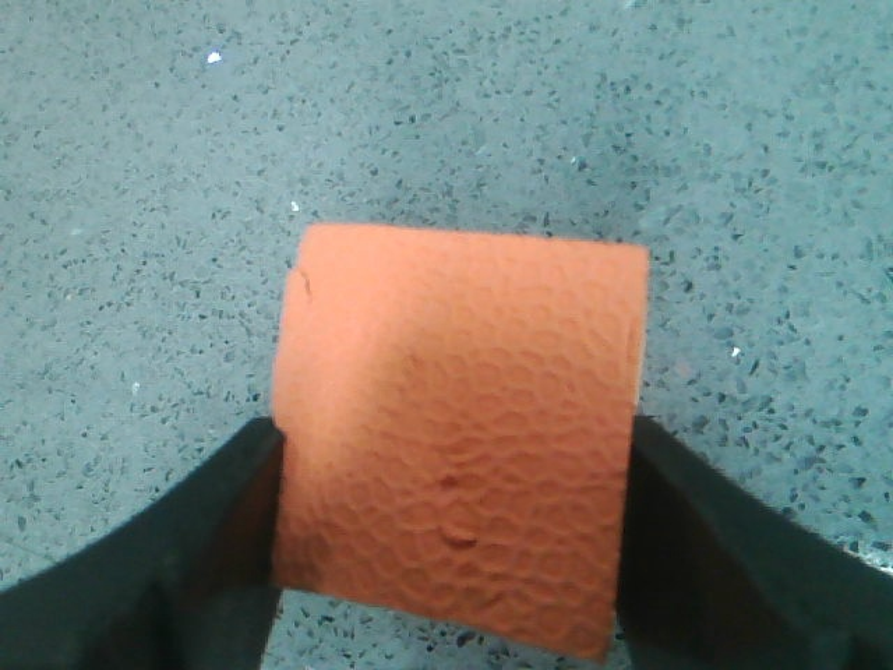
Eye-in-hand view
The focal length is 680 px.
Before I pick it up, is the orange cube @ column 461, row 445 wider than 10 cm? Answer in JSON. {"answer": false}
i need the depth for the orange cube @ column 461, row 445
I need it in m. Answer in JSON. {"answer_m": 0.100}
